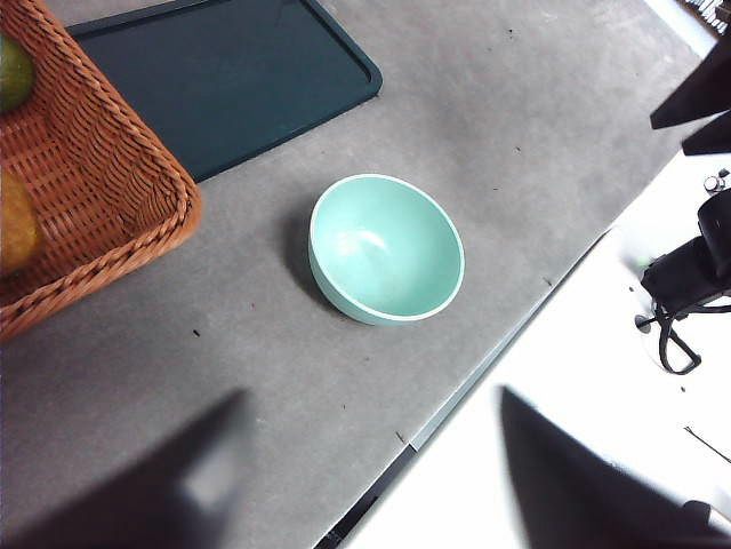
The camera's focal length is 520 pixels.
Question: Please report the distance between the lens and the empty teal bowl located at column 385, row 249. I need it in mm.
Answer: 435 millimetres

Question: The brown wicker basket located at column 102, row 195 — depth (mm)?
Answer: 355 millimetres

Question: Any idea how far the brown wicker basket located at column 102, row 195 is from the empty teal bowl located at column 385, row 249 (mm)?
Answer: 213 millimetres

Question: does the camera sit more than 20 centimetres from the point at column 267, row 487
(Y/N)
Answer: Y

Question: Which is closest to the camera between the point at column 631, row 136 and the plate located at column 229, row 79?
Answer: The plate located at column 229, row 79

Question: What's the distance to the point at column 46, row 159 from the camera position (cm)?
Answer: 35.3 centimetres

